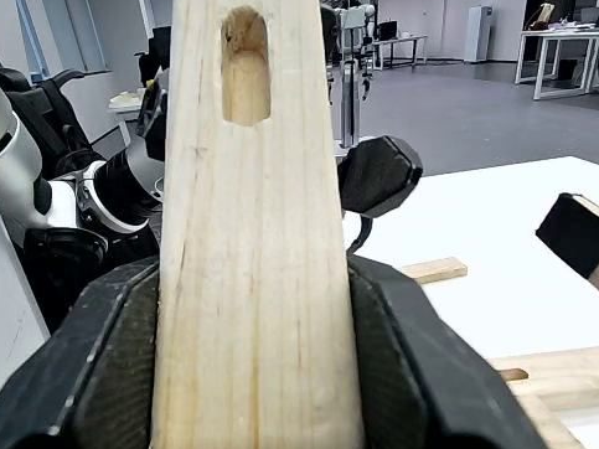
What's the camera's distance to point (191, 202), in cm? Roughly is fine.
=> 8
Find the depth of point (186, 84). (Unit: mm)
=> 89
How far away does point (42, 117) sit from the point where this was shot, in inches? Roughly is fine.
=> 24
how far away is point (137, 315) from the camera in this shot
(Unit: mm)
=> 70
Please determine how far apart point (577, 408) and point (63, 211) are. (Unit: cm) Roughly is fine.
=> 43
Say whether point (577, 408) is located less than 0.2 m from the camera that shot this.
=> No
